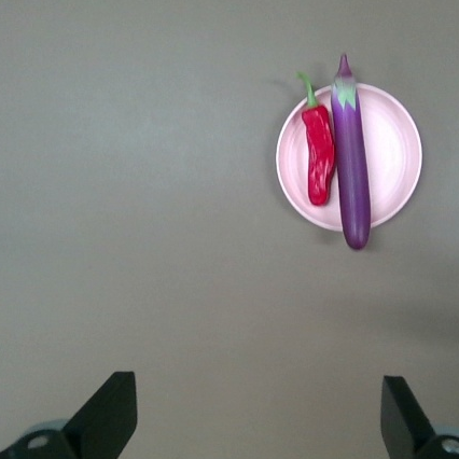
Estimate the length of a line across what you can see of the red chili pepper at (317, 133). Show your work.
True size ≈ 14.5 cm
Endpoints: (314, 96), (324, 204)
Apparent size = √((324 - 314)² + (204 - 96)²) = 108 px
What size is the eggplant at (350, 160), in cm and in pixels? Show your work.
True size ≈ 25.4 cm
Endpoints: (341, 55), (359, 249)
Apparent size = √((359 - 341)² + (249 - 55)²) = 195 px
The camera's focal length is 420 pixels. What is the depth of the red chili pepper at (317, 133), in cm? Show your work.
Depth = focal length · true size / apparent size = 420 · 14.5 / 108 = 56.4 cm
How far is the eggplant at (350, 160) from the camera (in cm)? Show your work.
Depth = focal length · true size / apparent size = 420 · 25.4 / 195 = 54.7 cm
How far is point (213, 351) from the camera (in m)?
0.64
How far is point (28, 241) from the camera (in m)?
0.64
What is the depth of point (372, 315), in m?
0.62
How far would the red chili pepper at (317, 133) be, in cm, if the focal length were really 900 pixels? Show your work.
Depth = focal length · true size / apparent size = 900 · 14.5 / 108 = 120.8 cm
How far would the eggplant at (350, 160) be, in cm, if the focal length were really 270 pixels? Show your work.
Depth = focal length · true size / apparent size = 270 · 25.4 / 195 = 35.2 cm
